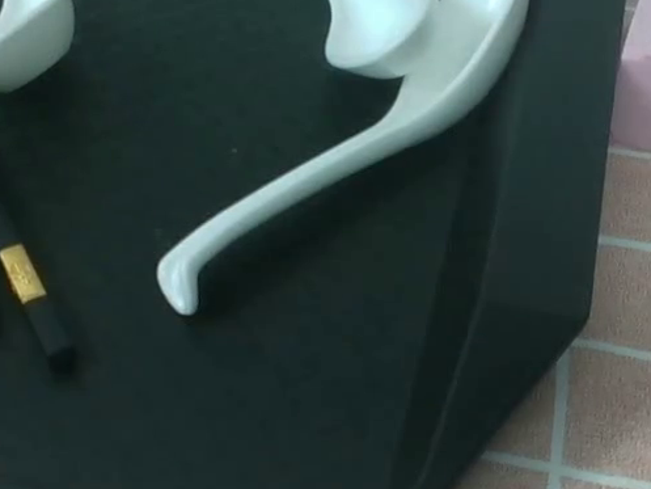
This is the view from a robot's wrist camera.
- Estimate the camera's range to the surface at (185,323). Round it.
- 0.30 meters
- Compare the depth of the surface at (341,43) and the tray at (269,403); which is closer to the camera?
- the tray at (269,403)
- Which sits further from the lens, the surface at (55,439) or the surface at (195,55)?
- the surface at (195,55)
